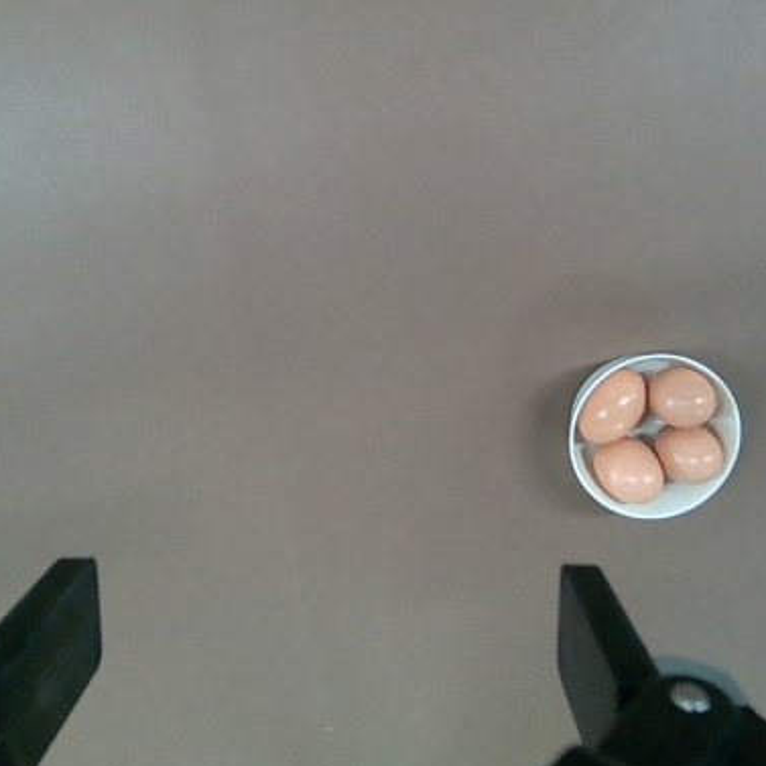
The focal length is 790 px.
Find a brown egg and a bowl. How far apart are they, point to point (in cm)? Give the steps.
Brown egg: pixel (691, 454), depth ≈ 53.9 cm
Bowl: pixel (677, 498), depth ≈ 55.6 cm
Difference across the image ≈ 3.5 cm
Depth difference = 55.6 - 53.9 = 1.7 cm
Distance = sqrt(difference across the image^2 + depth difference^2) = sqrt(3.5^2 + 1.7^2) = 3.9 cm
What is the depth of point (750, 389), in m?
0.582
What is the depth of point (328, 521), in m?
0.598
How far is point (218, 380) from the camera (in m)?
0.580
